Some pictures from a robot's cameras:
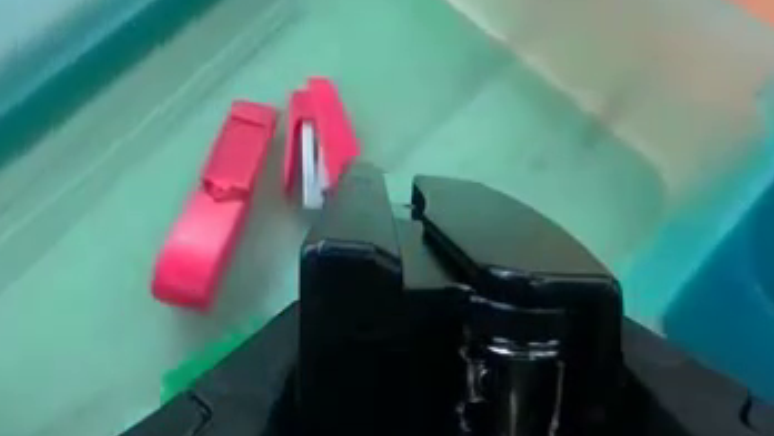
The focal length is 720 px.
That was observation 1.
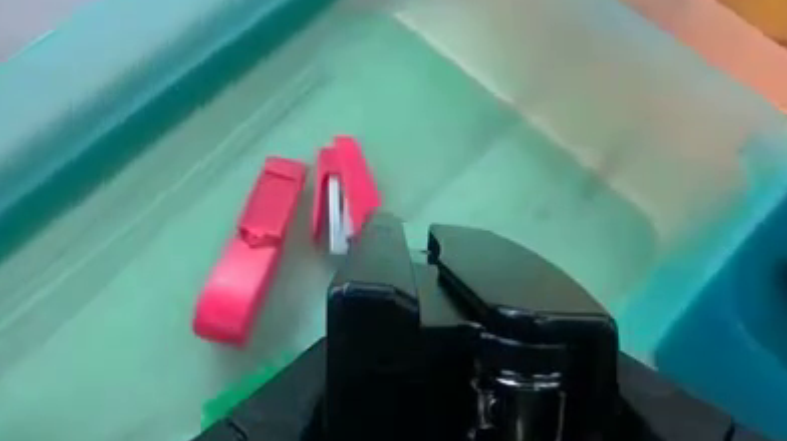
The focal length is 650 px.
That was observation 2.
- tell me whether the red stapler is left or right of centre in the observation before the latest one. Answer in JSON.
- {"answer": "left"}
